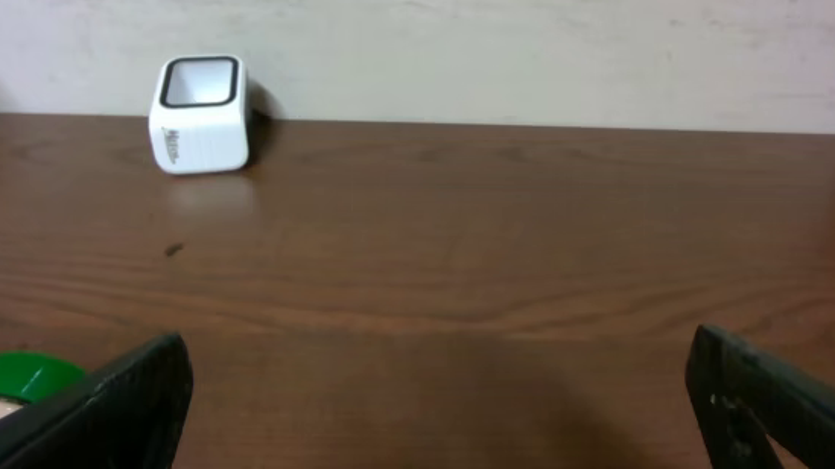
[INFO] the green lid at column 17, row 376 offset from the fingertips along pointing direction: 3.3 in
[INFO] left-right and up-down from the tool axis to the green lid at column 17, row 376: left 7.0 in / down 3.4 in
